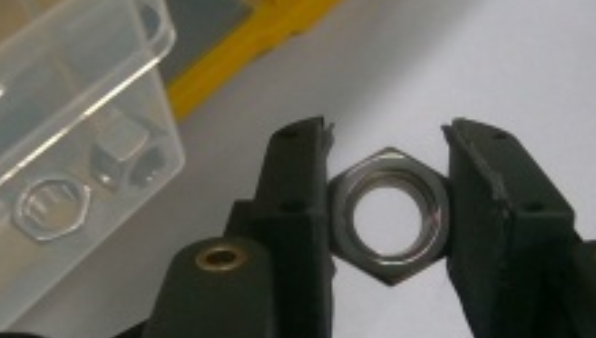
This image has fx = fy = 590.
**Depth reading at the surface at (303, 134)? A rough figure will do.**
In camera coordinates, the surface at (303, 134) has a depth of 11 cm.

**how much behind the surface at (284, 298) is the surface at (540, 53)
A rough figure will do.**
The offset in depth of the surface at (540, 53) relative to the surface at (284, 298) is 26 cm.

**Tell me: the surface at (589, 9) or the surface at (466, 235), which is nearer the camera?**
Comparing the surface at (589, 9) and the surface at (466, 235), the smaller distance from the camera belongs to the surface at (466, 235).

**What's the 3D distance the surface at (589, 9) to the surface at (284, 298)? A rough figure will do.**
The surface at (589, 9) and the surface at (284, 298) are 36 cm apart.

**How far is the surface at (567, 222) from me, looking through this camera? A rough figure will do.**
The scene depth at the surface at (567, 222) is 8 cm.

